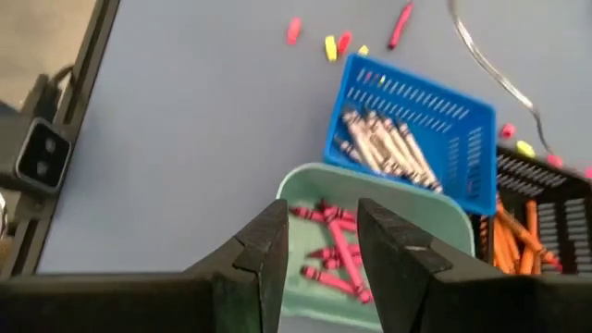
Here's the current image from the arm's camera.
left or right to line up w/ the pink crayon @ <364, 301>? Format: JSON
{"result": "right"}

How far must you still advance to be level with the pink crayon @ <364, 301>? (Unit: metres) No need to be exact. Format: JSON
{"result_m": 0.10}

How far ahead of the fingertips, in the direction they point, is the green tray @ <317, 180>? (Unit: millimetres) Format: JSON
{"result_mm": 126}

